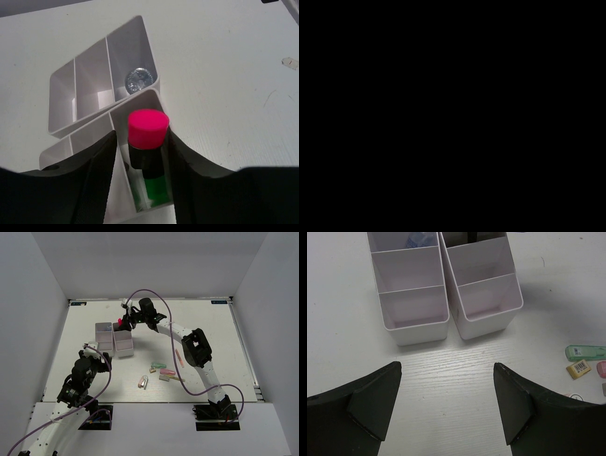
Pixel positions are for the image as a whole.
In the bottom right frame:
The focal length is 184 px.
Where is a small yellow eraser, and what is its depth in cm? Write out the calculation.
Location: (579, 369)
Endpoints: (569, 374), (588, 364)
Size in the image = √((588 − 569)² + (374 − 364)²) = 21 px
True size ≈ 3.6 cm
Depth = focal length × true size ÷ size in the image = 184 × 3.6 ÷ 21 = 31.5 cm
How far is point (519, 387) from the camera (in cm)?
9.1
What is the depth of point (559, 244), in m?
0.426
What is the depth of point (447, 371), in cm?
31.3
